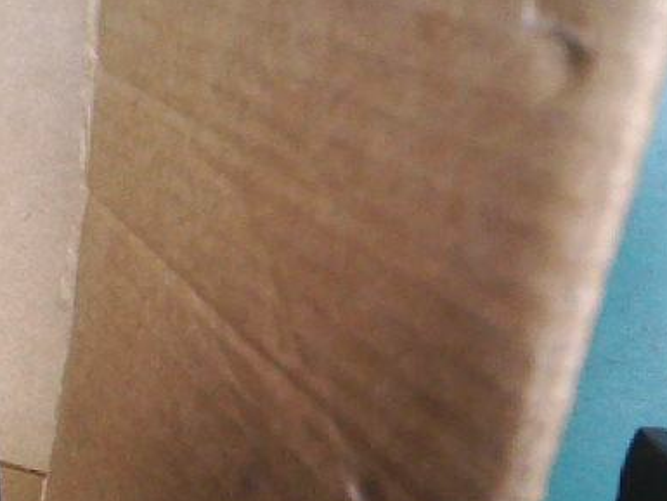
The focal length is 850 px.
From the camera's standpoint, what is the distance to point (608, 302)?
17.3cm

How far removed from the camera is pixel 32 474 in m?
0.202

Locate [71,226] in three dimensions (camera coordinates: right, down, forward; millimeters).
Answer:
(-57, -5, 184)

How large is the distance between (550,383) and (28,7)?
14.6 cm

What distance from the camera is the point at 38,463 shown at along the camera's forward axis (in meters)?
0.202

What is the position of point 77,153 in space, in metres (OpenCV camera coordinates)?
(-0.054, -0.021, 0.180)

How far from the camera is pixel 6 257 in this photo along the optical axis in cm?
18.8

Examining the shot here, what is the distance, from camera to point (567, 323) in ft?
0.209

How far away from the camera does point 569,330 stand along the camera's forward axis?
64 mm

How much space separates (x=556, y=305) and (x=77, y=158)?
5.45 inches

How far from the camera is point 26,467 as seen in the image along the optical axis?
0.203 m

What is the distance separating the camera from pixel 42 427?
199mm

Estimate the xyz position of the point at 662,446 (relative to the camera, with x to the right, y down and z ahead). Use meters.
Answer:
(0.042, 0.025, 0.113)

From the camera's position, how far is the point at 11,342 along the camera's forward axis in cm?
19.4

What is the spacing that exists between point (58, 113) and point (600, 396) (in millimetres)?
127
